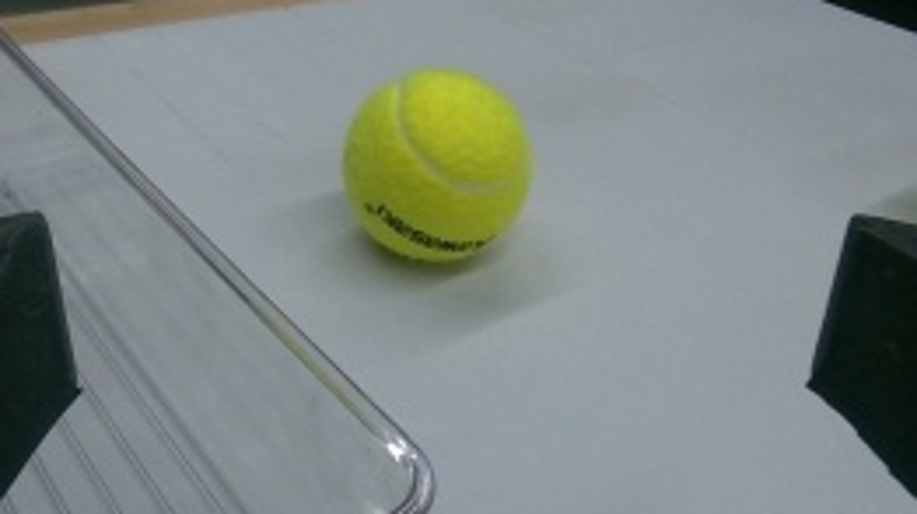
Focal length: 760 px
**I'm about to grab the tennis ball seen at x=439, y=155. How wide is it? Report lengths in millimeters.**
Around 64 mm

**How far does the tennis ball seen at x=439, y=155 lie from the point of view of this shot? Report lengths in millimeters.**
Around 243 mm

